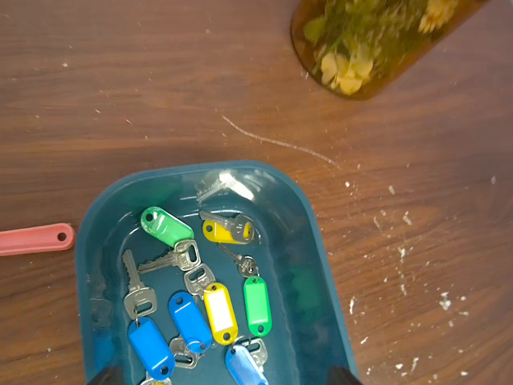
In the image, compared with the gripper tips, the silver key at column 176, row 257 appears higher.
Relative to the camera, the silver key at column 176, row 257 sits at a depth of 232 millimeters.
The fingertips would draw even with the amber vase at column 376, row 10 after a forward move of 237 millimeters.
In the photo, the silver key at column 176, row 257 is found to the left of the gripper.
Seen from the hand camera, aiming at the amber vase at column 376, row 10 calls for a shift up.
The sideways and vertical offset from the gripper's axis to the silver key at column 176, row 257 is 36 millimeters to the left and 45 millimeters down.
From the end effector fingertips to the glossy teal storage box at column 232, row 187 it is 149 millimeters.
